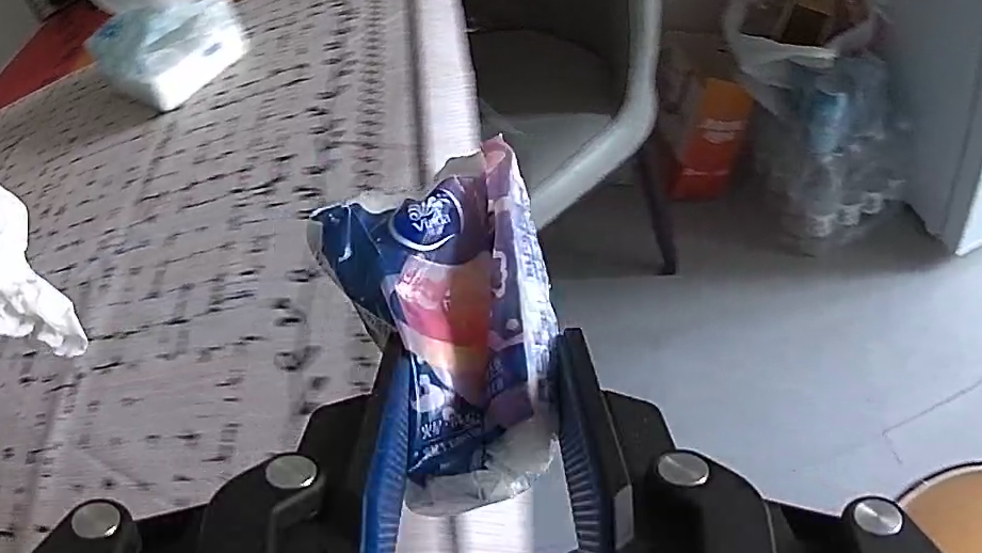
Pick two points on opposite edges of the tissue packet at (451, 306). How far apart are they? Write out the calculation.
Physical size: about 6.1 cm
Edges: (411, 198), (520, 492)
Apparent size = sqrt((520 - 411)^2 + (492 - 198)^2) = 314 px
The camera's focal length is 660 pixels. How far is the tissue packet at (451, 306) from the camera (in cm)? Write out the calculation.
Depth = focal length * physical size / apparent size = 660 * 6.1 / 314 = 12.8 cm
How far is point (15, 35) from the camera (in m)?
1.016
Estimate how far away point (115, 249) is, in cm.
34.2
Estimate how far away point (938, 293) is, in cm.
92.0
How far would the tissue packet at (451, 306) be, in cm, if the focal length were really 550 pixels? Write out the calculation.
Depth = focal length * physical size / apparent size = 550 * 6.1 / 314 = 10.7 cm
